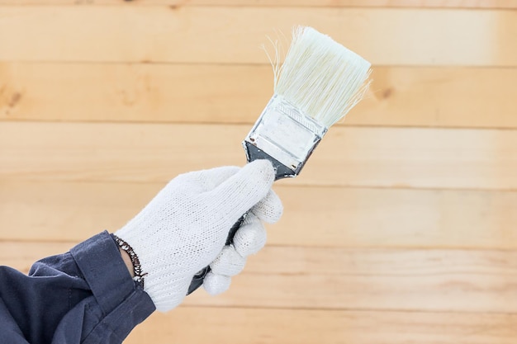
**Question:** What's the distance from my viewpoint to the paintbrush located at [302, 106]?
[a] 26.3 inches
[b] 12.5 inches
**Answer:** a

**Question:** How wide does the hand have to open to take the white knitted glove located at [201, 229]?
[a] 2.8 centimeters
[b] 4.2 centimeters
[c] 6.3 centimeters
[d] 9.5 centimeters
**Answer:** d

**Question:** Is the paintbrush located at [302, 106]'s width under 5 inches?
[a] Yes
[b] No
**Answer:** a

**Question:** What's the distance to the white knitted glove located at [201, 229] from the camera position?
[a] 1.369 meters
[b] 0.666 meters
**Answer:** b

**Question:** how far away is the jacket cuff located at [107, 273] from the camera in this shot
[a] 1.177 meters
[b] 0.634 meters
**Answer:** b

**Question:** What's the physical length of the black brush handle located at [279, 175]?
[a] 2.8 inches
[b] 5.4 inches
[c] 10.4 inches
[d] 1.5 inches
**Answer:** b

